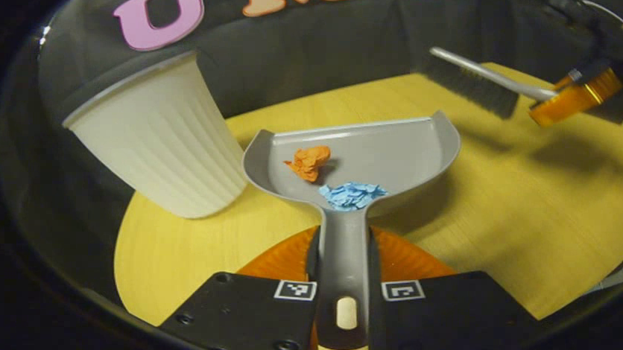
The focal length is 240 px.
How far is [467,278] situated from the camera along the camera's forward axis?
0.223 ft

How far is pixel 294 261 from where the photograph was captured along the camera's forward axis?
0.346ft

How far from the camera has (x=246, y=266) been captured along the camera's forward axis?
100 mm

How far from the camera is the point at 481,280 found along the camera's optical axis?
64mm

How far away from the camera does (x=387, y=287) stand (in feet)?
0.24

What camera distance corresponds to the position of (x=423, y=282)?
7.3 centimetres

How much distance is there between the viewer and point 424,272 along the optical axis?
86mm

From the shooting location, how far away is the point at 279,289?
0.253 feet

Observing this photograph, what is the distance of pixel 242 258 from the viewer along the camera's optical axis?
232 millimetres

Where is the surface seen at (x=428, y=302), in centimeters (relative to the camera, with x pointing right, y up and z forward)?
(3.6, -5.1, 6.1)
